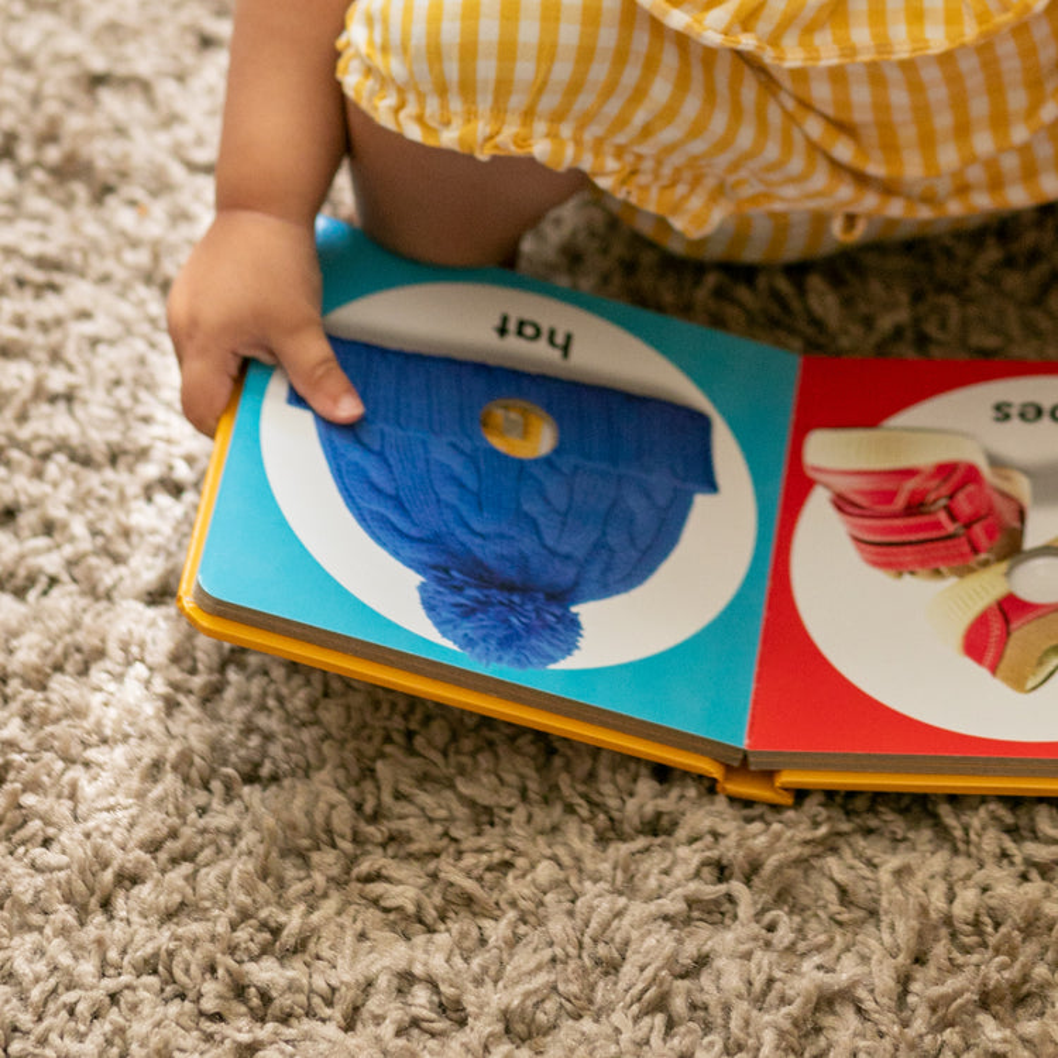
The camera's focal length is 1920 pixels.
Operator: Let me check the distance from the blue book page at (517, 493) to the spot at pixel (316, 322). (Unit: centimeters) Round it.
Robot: 8 cm
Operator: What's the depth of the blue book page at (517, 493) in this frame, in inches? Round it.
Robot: 22 in
